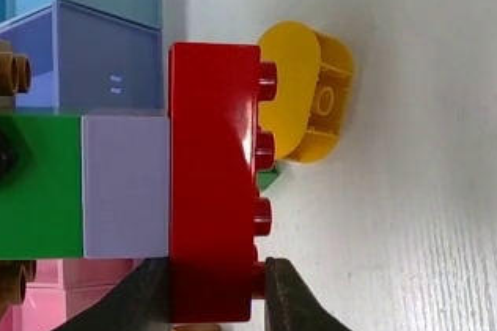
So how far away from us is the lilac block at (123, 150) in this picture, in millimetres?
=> 135 mm
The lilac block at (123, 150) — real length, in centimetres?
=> 3.2 cm
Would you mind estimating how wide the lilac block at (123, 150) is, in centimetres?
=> 1.8 cm
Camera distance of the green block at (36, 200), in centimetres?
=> 13.4 cm
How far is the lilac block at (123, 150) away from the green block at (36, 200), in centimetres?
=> 2.2 cm
